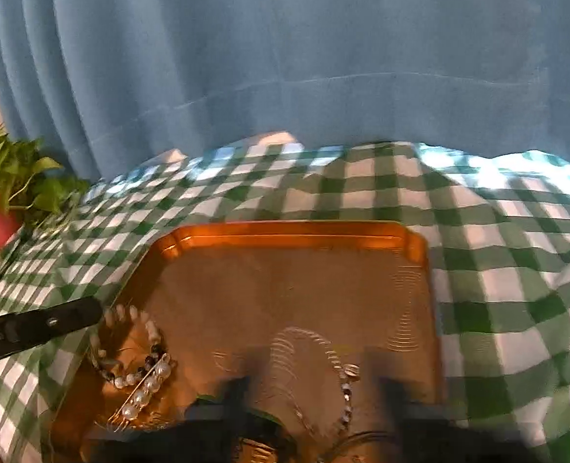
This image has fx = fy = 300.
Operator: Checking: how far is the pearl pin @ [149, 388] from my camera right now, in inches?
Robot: 6.6 in
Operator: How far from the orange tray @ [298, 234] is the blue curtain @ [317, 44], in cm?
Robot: 22.7 cm
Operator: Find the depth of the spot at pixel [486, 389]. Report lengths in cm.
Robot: 12.1 cm
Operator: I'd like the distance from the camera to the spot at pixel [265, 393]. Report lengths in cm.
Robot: 15.8 cm
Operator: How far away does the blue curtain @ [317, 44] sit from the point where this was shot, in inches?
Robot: 11.8 in
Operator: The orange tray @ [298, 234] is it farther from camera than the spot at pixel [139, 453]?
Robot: yep
